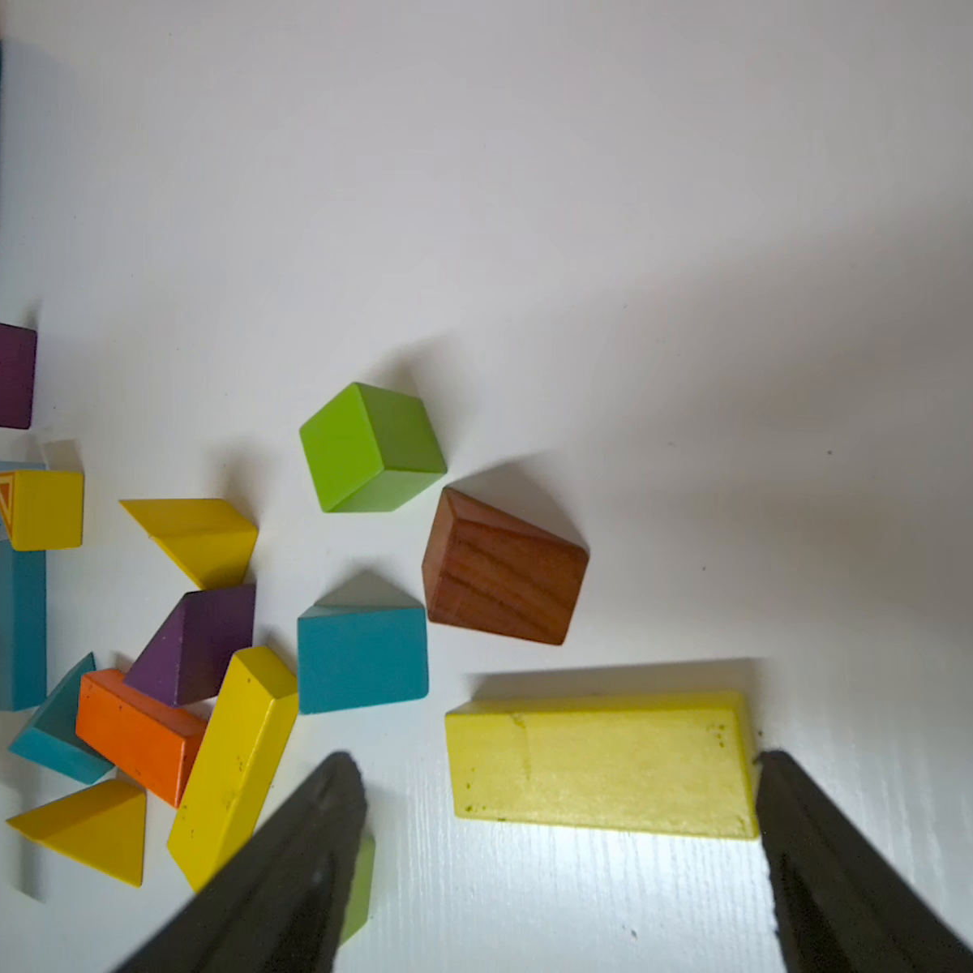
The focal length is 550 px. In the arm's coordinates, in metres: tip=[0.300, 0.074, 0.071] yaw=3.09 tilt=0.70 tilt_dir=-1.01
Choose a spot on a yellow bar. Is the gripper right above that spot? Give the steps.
Yellow bar: at (602, 782)
Going straight down, the gripper lands at: (640, 701)
Offset right in the image ≈ -0.010 m
Offset up in the image ≈ -0.021 m
Image right, in the arm's axes = (cos(yaw), sin(yaw)) = (cos(3.09), sin(3.09)) = (-0.999, 0.052)
Image up, in the arm's axes = (-sin(yaw), cos(yaw)) = (-0.052, -0.999)
Move = offset right × image right + offset up × image up = -0.010 × (-0.999, 0.052) + (-0.021) × (-0.052, -0.999) = (0.011, 0.020) m
Target = tip + move = (0.300, 0.074) + (0.011, 0.020) = (0.311, 0.094) m
Distance to move = √(0.011² + 0.020²) = 0.023 m
Lined up (within 0.02 m)? 0.023 ≥ 0.02, so no
